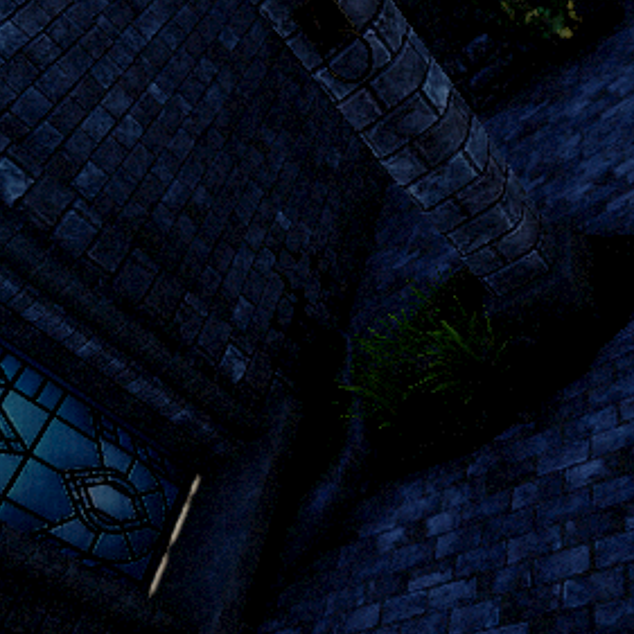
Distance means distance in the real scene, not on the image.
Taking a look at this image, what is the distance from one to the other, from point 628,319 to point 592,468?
3.85 ft

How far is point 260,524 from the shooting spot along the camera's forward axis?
16.9ft

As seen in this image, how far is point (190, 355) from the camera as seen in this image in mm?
5991

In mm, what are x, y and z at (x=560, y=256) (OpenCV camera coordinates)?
(1616, -385, 4691)

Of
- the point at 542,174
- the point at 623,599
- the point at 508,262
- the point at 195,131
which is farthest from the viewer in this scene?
the point at 195,131

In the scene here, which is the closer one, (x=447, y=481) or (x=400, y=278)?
(x=447, y=481)

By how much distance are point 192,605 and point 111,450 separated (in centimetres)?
137

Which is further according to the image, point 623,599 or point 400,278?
point 400,278

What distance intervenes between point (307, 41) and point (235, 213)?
3.13 meters

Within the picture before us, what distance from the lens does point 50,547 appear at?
14.6ft

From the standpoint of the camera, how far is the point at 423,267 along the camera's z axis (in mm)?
7297

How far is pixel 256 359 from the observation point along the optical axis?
6384mm

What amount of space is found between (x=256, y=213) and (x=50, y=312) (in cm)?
264

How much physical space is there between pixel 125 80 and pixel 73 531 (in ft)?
12.6

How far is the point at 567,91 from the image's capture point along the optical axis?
25.1 ft

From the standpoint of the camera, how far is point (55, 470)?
5.20 m

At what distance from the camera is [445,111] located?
14.1 ft

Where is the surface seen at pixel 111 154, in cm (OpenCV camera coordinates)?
(-152, -118, 641)

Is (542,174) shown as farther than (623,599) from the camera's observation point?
Yes

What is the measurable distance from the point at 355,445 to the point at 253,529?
1011 mm

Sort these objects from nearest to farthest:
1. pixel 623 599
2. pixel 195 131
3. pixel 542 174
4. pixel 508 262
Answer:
1. pixel 623 599
2. pixel 508 262
3. pixel 542 174
4. pixel 195 131

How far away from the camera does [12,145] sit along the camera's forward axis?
224 inches

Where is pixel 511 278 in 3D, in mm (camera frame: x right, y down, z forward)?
(1303, -235, 4759)
